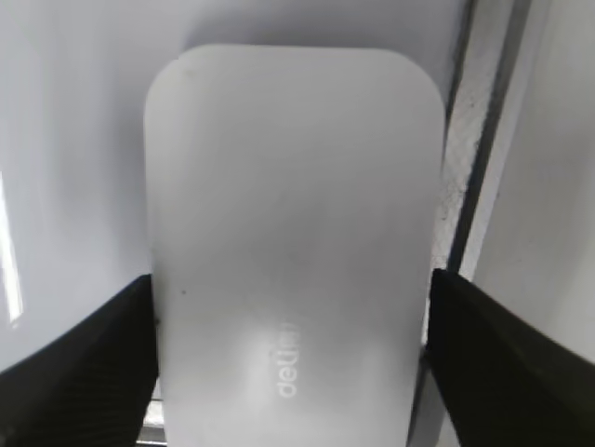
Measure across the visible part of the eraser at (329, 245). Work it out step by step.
Physical size ≈ 6.3 cm
Endpoints: (152, 245), (430, 245)
Size in pixels = 430 - 152 = 278 px
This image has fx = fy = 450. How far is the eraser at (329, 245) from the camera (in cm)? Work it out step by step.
Depth = focal length × physical size / size in pixels = 450 × 6.3 / 278 = 10.2 cm
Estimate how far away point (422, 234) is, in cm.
10.2
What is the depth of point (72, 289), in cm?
15.2
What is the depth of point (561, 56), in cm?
12.5
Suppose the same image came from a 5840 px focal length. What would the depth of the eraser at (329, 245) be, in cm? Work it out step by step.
Depth = focal length × physical size / size in pixels = 5840 × 6.3 / 278 = 132.3 cm
